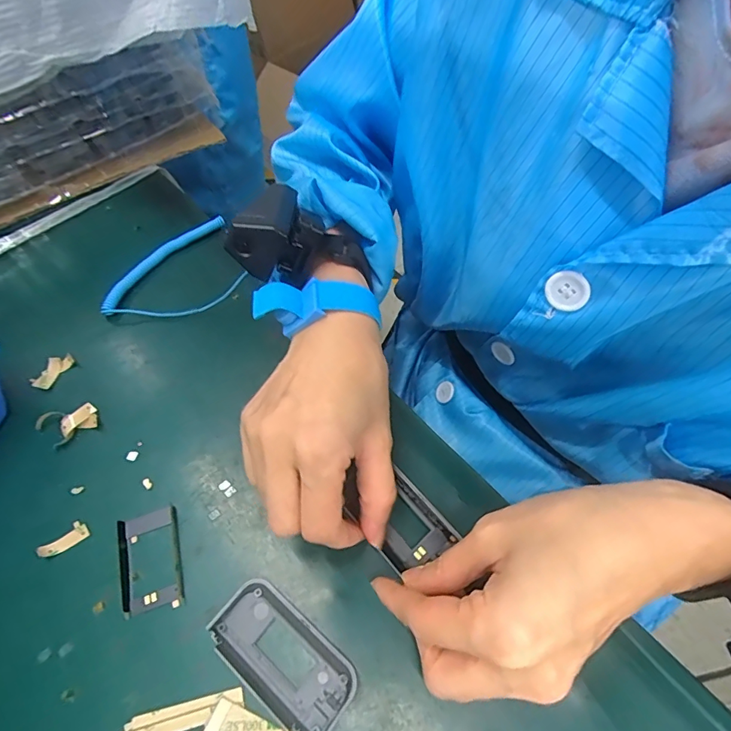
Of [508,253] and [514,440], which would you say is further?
[514,440]

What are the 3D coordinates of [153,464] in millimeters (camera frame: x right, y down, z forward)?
(-135, 63, 283)

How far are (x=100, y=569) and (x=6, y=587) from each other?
0.049 meters

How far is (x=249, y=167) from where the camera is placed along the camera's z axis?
1.006 metres

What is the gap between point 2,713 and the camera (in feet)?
0.699

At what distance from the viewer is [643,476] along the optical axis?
25.4cm

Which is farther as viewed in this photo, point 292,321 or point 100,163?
point 100,163

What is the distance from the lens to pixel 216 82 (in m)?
0.828

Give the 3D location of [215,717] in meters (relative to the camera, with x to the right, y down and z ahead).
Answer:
(-0.071, 0.166, 0.208)

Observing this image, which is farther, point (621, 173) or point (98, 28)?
point (98, 28)

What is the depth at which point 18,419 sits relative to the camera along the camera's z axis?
30.0 centimetres

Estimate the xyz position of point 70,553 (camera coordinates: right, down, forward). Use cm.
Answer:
(-16.9, 10.8, 25.3)

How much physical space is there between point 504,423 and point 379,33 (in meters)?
0.285

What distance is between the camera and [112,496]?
0.889 ft

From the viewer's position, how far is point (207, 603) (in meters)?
0.237

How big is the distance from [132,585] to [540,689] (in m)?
0.208

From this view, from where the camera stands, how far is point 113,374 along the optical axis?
32.6 cm

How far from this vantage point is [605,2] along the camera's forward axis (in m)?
0.167

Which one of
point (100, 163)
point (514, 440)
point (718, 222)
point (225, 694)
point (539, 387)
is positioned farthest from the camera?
point (100, 163)

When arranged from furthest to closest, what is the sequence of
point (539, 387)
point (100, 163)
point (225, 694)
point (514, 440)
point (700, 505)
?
point (100, 163)
point (514, 440)
point (539, 387)
point (225, 694)
point (700, 505)

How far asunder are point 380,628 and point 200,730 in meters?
0.095

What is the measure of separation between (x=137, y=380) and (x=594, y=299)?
11.73 inches

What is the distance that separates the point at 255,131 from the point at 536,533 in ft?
3.392
